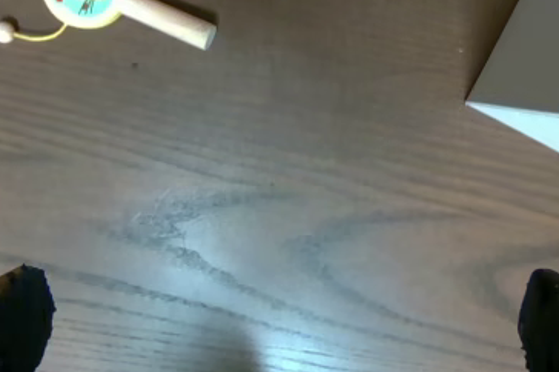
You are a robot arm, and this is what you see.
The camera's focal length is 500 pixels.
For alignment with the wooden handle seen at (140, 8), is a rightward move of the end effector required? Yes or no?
No.
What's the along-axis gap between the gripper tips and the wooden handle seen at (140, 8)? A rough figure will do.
20 centimetres ahead.
